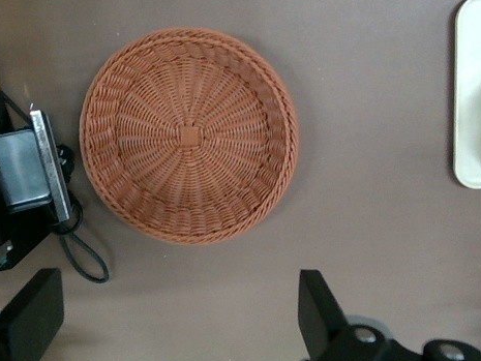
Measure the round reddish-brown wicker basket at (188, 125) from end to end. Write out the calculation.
True size ≈ 28.6 cm
Edges: (81, 136), (297, 136)
Size in the image = 297 − 81 = 216 px
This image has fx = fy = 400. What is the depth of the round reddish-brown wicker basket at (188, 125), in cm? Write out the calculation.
Depth = focal length × true size ÷ size in the image = 400 × 28.6 ÷ 216 = 53.0 cm
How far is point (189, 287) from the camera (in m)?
0.641
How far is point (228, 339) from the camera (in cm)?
65.8
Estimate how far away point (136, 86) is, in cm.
56.0
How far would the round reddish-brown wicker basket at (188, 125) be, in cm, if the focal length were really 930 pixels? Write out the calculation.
Depth = focal length × true size ÷ size in the image = 930 × 28.6 ÷ 216 = 123.1 cm
